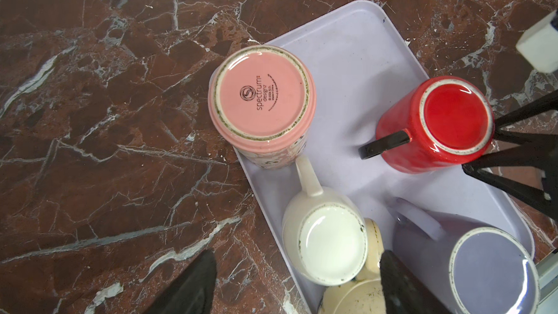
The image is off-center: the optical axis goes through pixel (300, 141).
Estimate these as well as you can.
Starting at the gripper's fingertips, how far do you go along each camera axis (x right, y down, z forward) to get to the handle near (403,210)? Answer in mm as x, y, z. (104, 13, 118)
